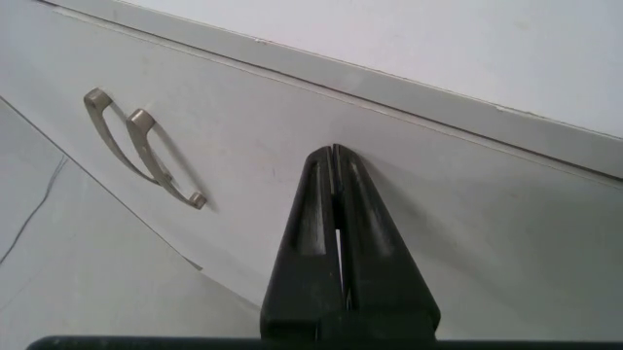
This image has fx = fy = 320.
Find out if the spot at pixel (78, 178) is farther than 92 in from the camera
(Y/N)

N.

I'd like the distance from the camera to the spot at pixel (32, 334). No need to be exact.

Roughly 0.91 m.

